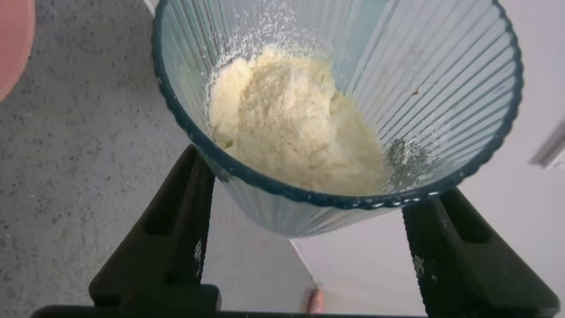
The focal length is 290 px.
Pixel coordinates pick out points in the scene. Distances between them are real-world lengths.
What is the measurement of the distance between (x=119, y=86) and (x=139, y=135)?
0.051 meters

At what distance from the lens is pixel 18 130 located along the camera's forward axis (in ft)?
0.635

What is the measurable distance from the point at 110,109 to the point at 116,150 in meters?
0.037

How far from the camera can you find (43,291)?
0.218 metres

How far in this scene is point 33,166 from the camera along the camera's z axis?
0.203m

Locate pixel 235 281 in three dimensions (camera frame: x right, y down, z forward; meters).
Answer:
(-0.081, 0.213, 0.510)

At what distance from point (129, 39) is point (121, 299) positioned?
0.271 m

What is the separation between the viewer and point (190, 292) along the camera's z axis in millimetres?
62

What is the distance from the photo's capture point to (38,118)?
0.203 meters

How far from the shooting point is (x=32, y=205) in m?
0.205

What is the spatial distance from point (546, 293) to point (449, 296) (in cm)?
2.1

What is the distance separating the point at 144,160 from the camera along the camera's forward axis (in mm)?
295

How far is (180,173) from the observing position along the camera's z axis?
0.095m

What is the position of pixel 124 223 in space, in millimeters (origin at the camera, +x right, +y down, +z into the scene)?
(-153, 61, 281)

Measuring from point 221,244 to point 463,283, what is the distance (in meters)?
0.421

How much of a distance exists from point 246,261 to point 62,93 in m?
0.425

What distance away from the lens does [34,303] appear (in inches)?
8.41

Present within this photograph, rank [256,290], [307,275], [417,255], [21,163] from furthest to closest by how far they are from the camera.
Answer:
[307,275]
[256,290]
[21,163]
[417,255]

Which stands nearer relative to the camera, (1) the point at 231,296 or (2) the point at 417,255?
(2) the point at 417,255

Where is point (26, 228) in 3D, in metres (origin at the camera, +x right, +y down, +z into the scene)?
(-0.182, 0.047, 0.203)

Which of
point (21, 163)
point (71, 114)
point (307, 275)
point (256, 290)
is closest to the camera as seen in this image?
point (21, 163)

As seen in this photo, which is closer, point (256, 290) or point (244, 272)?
point (244, 272)

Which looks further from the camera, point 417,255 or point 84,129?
point 84,129
